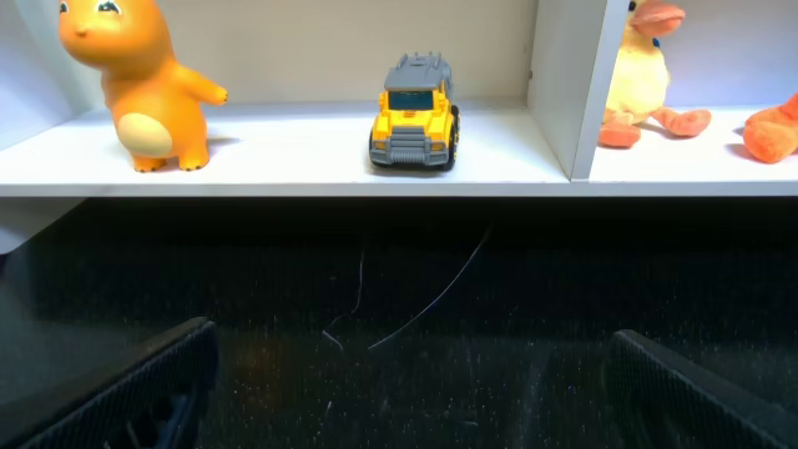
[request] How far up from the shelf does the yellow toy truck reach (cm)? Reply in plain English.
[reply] It stands 7.0cm high.
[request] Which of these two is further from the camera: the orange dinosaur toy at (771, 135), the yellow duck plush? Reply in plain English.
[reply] The yellow duck plush is further.
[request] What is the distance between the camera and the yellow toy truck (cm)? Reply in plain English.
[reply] It's 28.0cm away.
